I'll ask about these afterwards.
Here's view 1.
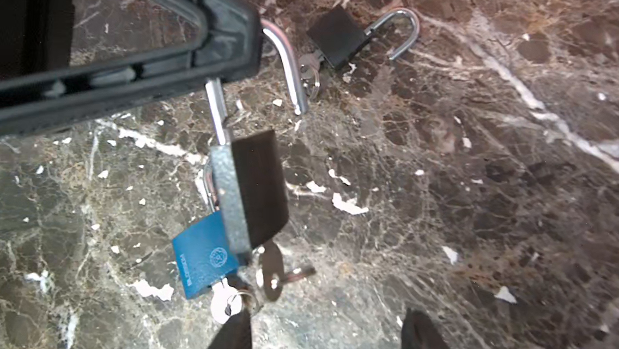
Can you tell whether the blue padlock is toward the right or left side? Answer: left
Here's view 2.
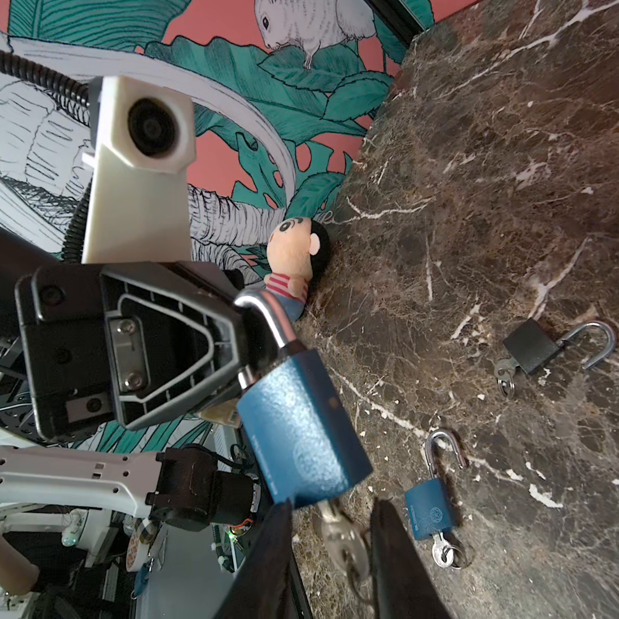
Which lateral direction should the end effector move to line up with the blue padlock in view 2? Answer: right
